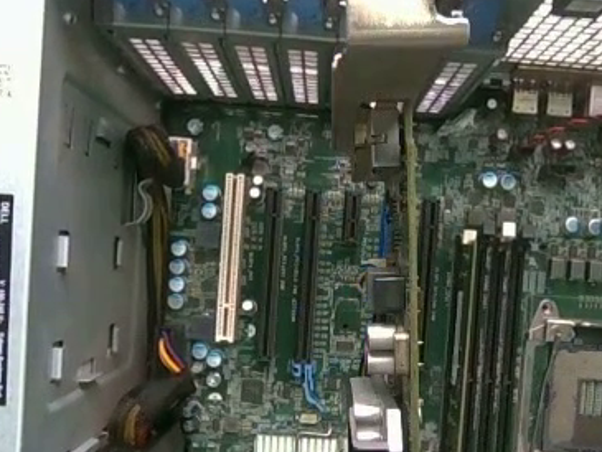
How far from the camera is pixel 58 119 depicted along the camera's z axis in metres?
0.221

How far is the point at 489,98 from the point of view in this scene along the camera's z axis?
33.9 cm

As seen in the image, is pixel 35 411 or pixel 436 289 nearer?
pixel 35 411

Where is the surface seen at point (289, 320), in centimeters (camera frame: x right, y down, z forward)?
(-0.6, 5.0, 34.1)

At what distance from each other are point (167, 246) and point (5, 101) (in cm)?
14.4

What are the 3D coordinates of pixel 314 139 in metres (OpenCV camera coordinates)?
(0.007, -0.045, 0.348)

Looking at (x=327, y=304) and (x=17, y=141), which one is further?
(x=327, y=304)

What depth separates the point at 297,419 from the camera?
33.7 cm

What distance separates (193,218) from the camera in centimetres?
34.5

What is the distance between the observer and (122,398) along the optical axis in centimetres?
28.3

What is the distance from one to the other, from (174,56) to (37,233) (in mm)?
102

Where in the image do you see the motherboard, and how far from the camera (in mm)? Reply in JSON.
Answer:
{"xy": [477, 159], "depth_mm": 344}

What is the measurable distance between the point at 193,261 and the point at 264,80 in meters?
0.102

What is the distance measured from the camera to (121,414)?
275 mm

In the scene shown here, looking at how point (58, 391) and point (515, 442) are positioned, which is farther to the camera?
point (515, 442)

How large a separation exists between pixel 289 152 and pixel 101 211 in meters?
0.114

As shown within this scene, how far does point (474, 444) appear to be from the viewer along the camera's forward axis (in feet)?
1.090

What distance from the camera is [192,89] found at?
32.9 centimetres
